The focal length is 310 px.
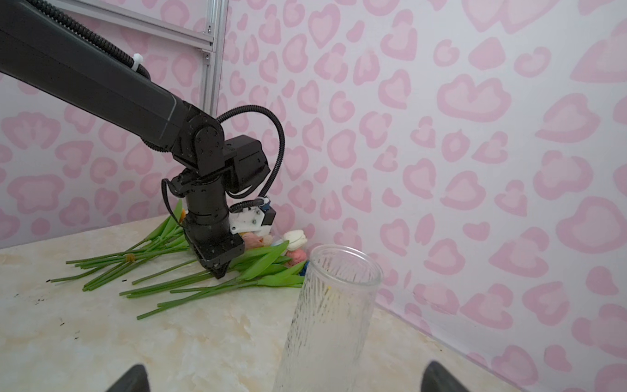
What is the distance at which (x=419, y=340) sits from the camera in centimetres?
53.4

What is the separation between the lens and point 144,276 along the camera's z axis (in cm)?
50.0

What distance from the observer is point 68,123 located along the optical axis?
57.5 cm

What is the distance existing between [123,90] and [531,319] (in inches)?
24.52

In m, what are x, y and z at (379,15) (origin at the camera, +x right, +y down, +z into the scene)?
(0.114, -0.302, 0.579)

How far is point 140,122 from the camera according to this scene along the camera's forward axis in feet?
1.004

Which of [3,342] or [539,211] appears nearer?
[3,342]

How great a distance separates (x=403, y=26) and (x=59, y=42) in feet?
1.667

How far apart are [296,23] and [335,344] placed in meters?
0.614

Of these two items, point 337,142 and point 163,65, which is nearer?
point 337,142

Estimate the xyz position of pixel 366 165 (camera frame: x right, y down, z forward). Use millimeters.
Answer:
(100, -53, 619)

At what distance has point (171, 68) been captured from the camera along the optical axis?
716 mm

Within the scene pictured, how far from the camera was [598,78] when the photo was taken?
44.4 centimetres

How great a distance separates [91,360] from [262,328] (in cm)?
22.4

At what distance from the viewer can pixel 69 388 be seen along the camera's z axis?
12.02 inches

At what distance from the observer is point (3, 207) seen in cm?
52.5

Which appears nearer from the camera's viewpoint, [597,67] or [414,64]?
[597,67]

